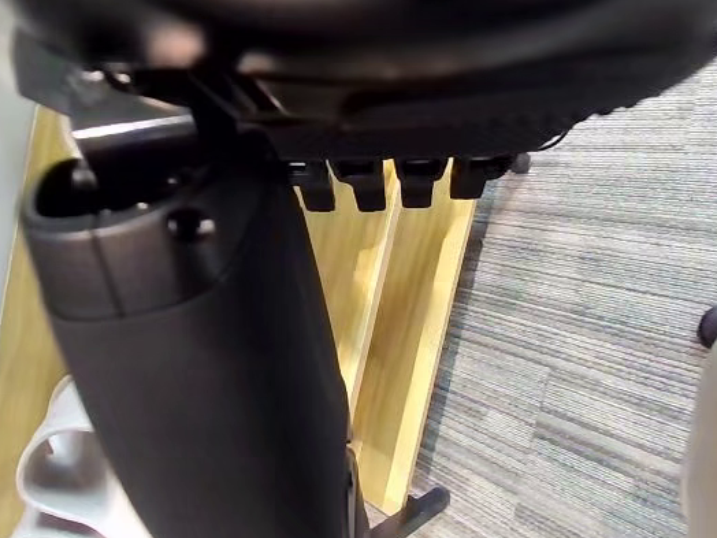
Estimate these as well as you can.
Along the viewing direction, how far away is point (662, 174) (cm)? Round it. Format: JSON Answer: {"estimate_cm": 49}
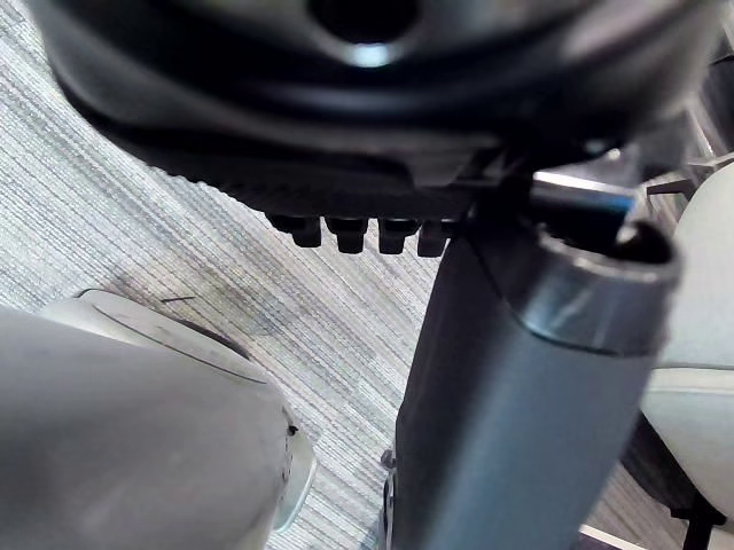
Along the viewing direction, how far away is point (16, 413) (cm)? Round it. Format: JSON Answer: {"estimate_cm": 8}
